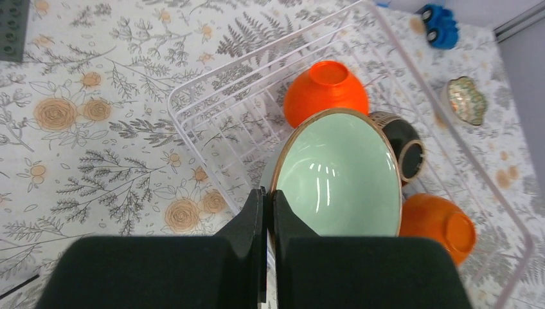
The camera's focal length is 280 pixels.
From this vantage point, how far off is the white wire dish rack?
0.381 meters
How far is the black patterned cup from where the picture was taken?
0.326 meters
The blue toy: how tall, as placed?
0.039 meters
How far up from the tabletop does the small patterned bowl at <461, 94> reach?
0.037 meters
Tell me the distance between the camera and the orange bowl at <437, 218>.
0.372 meters
